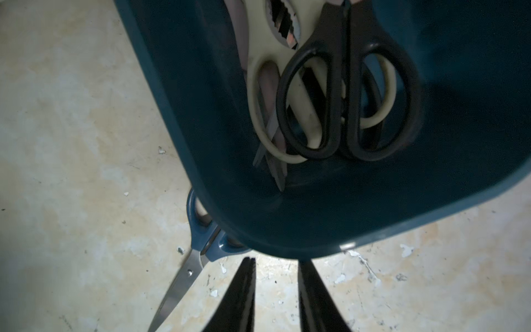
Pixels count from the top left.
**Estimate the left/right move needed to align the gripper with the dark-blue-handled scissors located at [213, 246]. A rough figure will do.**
left by 2 in

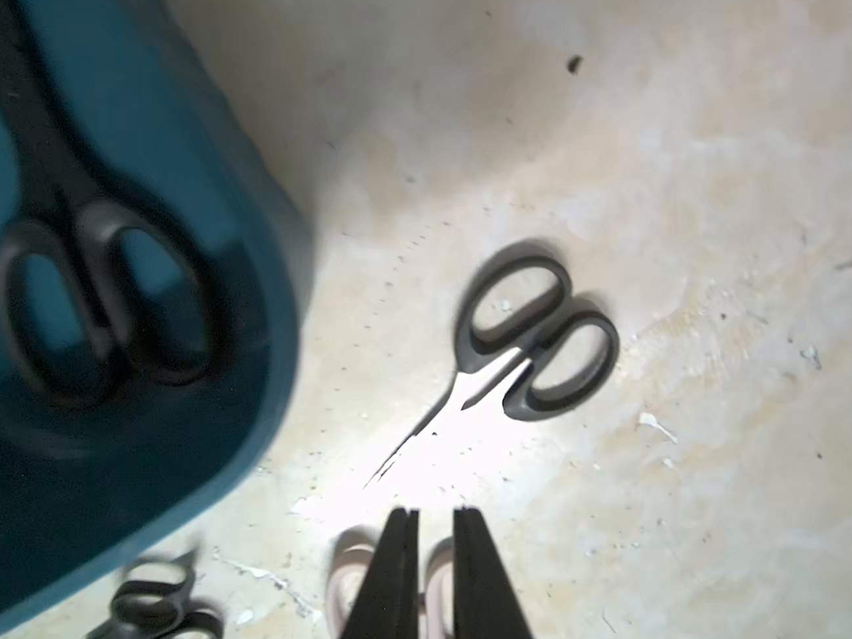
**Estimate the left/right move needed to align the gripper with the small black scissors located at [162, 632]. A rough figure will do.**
left by 5 in

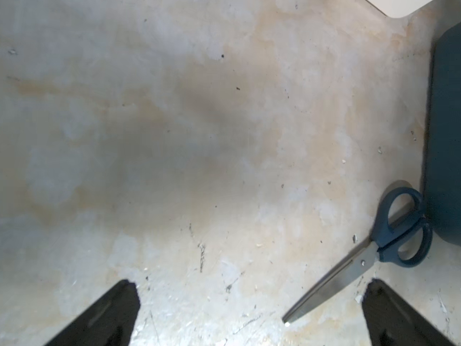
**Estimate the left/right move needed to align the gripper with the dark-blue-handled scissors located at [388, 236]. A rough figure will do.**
right by 5 in

